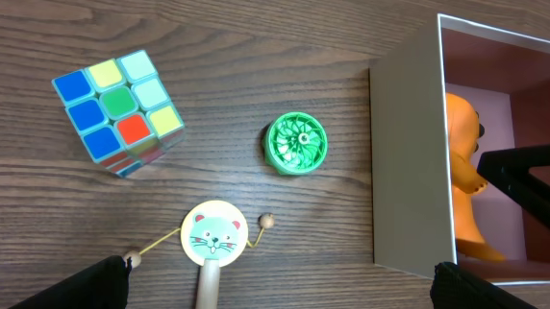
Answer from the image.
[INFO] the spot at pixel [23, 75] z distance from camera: 23.1 centimetres
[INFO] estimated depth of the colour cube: 18.9 centimetres
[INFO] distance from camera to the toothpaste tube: no toothpaste tube in view
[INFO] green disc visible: Y
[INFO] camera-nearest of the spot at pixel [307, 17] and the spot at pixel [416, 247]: the spot at pixel [416, 247]
